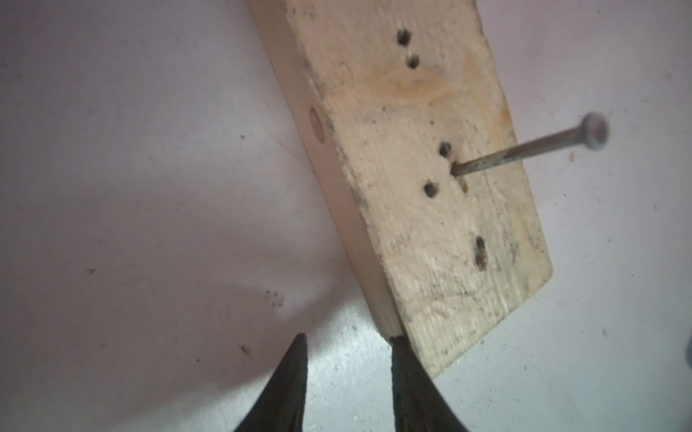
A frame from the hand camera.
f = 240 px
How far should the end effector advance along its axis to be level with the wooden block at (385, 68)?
Roughly 3.6 centimetres.
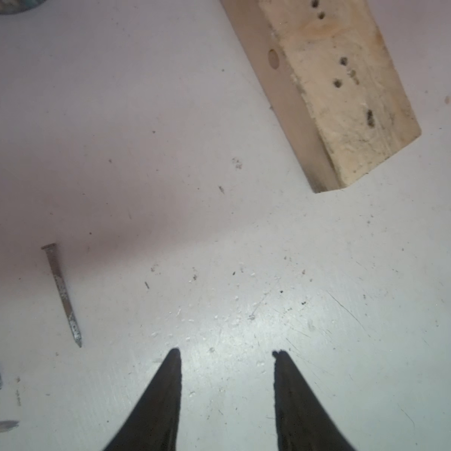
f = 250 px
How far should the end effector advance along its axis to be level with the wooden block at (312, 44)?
Roughly 14.0 centimetres.
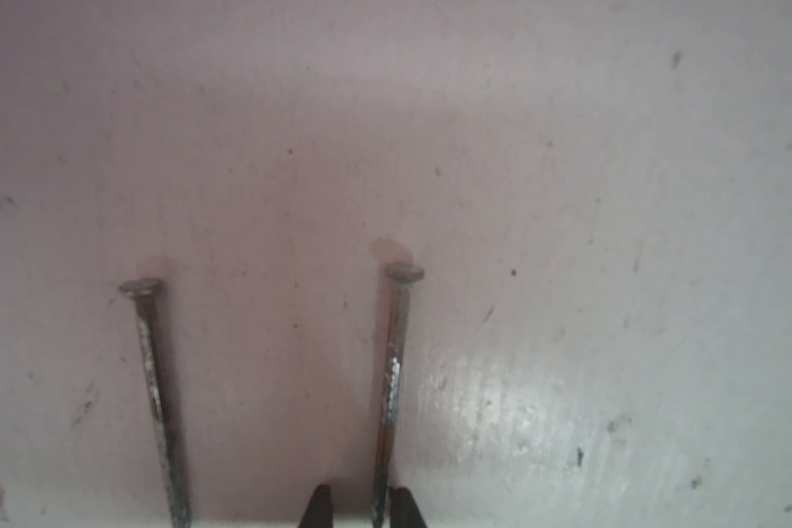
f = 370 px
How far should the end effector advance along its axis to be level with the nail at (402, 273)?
Roughly 1.2 centimetres.
